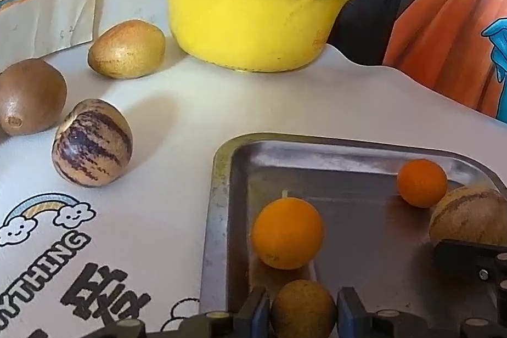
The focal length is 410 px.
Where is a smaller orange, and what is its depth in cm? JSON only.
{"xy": [422, 183], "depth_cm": 24.9}
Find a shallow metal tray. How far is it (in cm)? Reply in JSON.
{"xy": [220, 202], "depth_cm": 21.0}
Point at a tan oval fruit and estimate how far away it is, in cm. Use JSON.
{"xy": [127, 49], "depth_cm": 31.3}
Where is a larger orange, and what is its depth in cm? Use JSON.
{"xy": [287, 234], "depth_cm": 18.4}
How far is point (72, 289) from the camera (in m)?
0.158
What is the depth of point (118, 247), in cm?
18.5
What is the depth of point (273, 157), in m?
0.271
